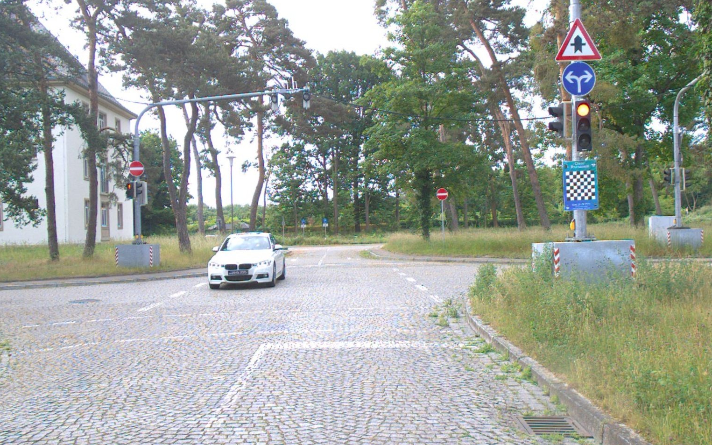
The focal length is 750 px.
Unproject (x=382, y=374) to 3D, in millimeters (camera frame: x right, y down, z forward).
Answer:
(281, 1572, 8166)

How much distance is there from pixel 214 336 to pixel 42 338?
344 centimetres

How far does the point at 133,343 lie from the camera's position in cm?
1107

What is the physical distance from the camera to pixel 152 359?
31.2 feet

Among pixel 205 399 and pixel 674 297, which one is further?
pixel 674 297

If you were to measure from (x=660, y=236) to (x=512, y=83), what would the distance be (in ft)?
43.8

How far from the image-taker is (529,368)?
8.24 metres

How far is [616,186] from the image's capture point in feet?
139

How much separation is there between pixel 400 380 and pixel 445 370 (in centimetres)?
76

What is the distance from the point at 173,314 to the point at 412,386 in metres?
8.53

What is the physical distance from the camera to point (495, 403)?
6829mm

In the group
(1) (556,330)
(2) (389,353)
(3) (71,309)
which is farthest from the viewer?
(3) (71,309)

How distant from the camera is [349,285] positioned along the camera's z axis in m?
20.9

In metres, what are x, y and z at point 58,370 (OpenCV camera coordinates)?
(-3.60, 1.71, 9.14)

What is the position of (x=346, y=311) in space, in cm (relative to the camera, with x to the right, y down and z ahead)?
(-18, 159, 1413)

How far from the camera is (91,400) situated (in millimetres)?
7189

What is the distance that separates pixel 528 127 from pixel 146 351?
92.0 ft

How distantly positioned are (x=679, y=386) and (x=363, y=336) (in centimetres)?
599

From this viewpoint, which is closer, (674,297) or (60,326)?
(674,297)

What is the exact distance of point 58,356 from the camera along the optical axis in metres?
10.5

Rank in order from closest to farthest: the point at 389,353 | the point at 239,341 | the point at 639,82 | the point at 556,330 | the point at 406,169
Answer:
the point at 556,330 < the point at 389,353 < the point at 239,341 < the point at 639,82 < the point at 406,169

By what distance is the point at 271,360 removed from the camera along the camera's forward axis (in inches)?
355

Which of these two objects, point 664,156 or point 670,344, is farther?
point 664,156
